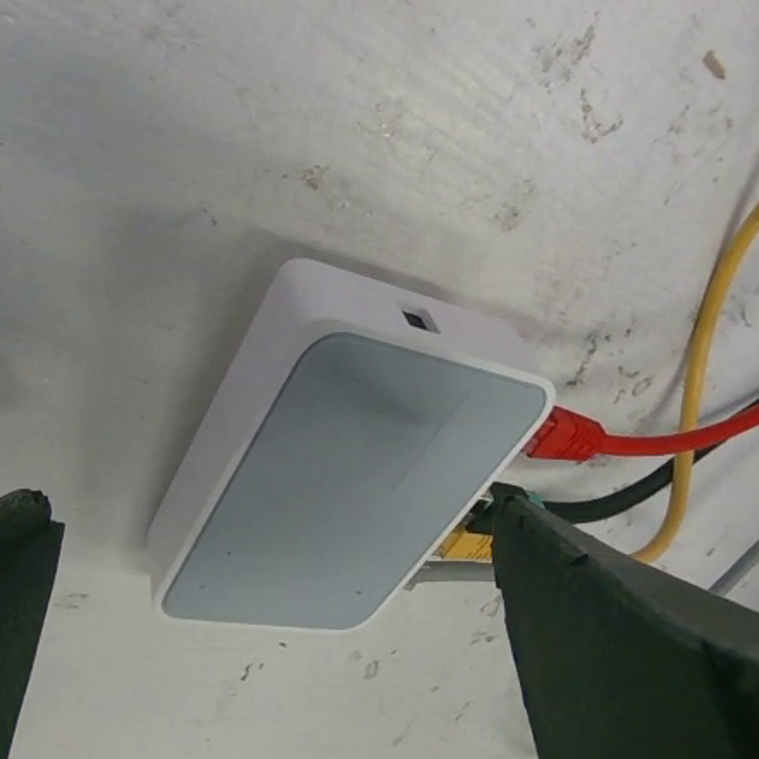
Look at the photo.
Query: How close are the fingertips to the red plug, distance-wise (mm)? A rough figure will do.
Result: 91 millimeters
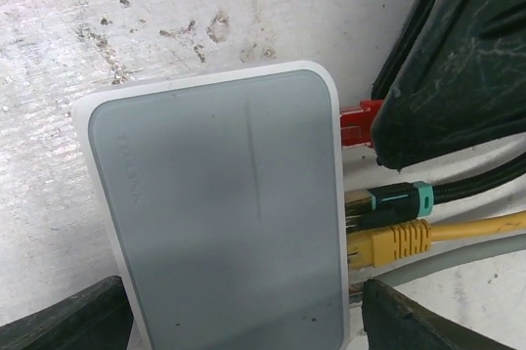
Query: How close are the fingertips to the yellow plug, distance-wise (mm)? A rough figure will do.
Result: 51 millimeters
